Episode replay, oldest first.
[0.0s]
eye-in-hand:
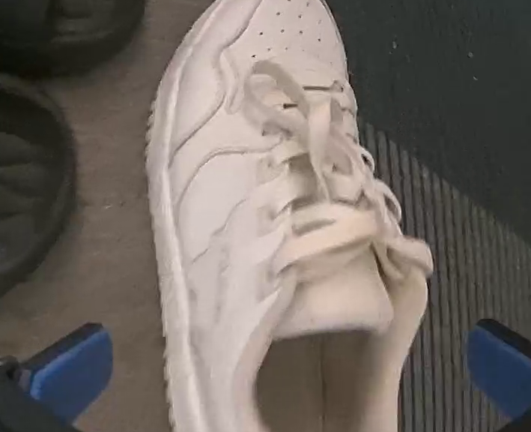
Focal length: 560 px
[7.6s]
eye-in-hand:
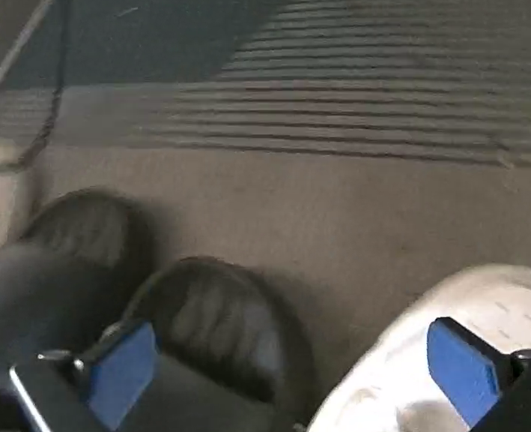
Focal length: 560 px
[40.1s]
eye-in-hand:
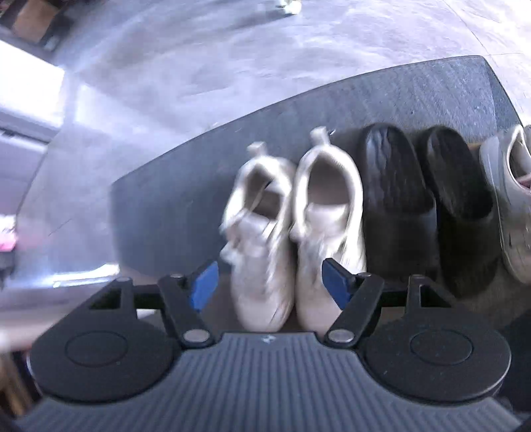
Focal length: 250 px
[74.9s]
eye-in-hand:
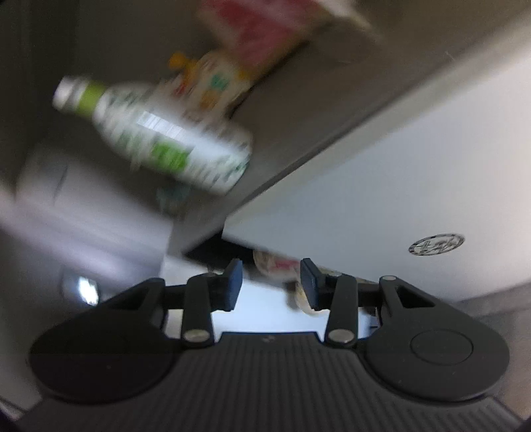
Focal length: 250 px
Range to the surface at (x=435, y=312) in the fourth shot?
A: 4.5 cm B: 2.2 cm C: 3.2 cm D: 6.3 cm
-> D
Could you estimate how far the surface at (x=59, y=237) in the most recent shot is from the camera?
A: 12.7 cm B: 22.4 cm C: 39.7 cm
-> C
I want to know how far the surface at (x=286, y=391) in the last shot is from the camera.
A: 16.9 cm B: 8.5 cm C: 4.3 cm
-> C
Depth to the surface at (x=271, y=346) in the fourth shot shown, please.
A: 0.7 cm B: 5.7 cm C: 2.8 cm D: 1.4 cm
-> B
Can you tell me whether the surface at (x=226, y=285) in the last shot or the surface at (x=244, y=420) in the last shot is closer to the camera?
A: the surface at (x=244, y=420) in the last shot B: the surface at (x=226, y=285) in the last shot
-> A
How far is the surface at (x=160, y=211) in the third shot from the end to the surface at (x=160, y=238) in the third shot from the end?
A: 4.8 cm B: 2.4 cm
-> B
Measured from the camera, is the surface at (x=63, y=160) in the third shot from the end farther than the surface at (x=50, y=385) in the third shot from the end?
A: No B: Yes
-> B
